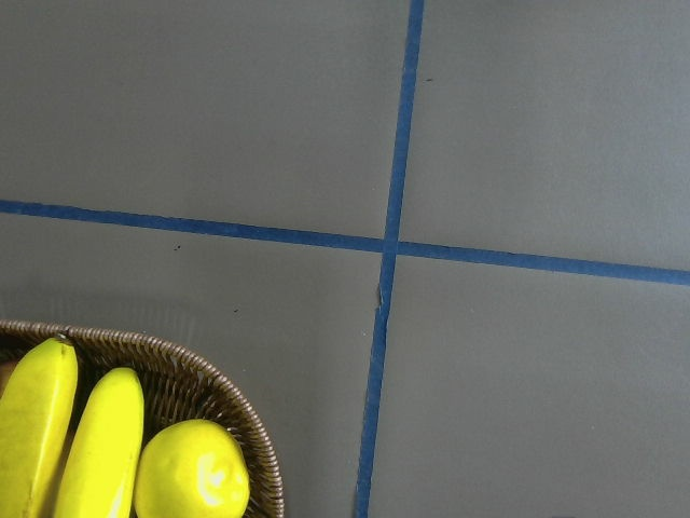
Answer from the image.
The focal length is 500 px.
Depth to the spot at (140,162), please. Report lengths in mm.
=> 381
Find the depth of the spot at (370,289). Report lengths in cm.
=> 36.8
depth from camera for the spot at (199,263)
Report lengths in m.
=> 0.376
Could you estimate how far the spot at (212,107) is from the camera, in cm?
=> 37.8
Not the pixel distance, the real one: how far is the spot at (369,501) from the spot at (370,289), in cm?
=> 15.5
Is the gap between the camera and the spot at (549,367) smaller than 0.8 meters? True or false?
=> True.
